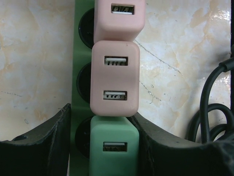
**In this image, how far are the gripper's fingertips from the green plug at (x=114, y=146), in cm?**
6.9 cm.

